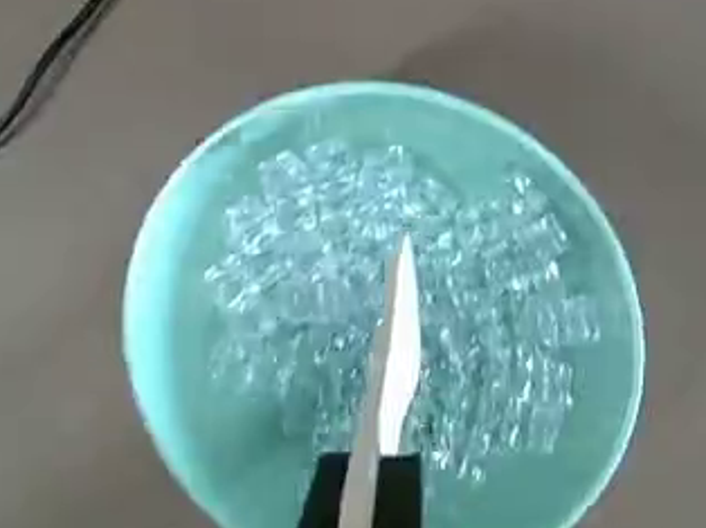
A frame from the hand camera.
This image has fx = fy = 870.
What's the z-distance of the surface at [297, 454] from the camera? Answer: around 39.4 centimeters
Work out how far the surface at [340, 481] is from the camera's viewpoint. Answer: around 14.1 centimeters
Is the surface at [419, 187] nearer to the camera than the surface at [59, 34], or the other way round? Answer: the surface at [419, 187]
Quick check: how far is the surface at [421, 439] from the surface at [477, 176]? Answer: around 12.3 centimeters
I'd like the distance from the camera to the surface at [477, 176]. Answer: around 34.9 centimeters
